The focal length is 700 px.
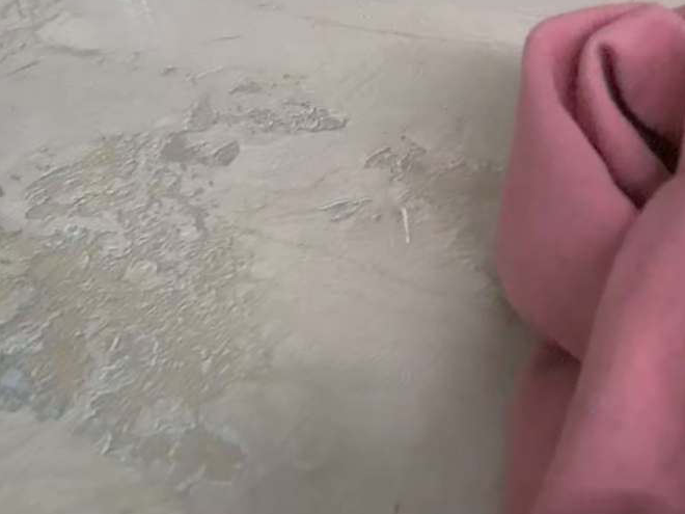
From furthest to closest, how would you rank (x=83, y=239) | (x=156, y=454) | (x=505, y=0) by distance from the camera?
1. (x=505, y=0)
2. (x=83, y=239)
3. (x=156, y=454)

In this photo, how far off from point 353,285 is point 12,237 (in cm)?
10.4

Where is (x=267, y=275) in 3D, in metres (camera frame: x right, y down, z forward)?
(-0.020, 0.004, 0.207)

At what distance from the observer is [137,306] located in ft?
0.680

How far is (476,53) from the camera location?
243 mm

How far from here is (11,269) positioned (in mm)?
219

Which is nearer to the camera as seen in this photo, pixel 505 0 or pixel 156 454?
pixel 156 454

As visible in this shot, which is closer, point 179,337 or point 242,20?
point 179,337

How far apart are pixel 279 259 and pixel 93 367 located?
0.177ft

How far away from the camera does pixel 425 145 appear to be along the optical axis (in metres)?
0.224

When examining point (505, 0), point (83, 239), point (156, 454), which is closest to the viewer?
point (156, 454)

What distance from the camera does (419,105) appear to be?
0.767 ft

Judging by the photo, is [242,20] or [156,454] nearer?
[156,454]

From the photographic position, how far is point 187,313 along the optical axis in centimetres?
20.4

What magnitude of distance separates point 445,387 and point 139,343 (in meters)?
0.083

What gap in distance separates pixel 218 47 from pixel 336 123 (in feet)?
0.193

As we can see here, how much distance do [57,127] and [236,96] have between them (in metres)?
0.059

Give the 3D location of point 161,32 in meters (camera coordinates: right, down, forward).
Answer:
(-0.066, -0.080, 0.269)

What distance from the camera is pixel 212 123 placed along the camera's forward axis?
24.0 cm

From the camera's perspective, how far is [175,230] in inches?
8.63

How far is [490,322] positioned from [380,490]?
50 mm

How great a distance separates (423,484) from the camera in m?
0.171

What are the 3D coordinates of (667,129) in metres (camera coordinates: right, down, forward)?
(0.072, -0.026, 0.143)
